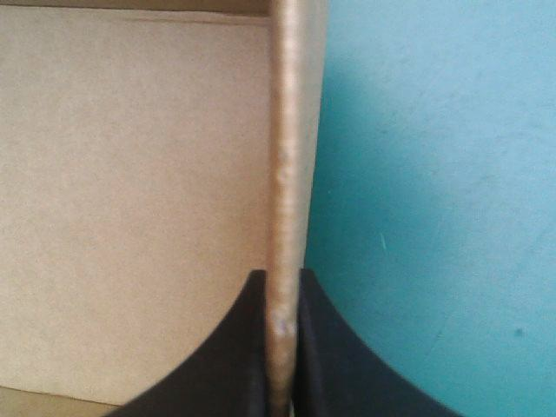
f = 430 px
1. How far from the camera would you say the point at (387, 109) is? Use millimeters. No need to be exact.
approximately 206 millimeters
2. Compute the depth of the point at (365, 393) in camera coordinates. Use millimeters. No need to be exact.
approximately 65 millimeters
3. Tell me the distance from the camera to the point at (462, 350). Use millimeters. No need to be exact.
approximately 213 millimeters
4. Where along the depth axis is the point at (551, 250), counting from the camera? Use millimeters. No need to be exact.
approximately 199 millimeters
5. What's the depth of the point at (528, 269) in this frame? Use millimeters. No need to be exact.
approximately 202 millimeters
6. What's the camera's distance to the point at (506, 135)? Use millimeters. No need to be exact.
approximately 197 millimeters
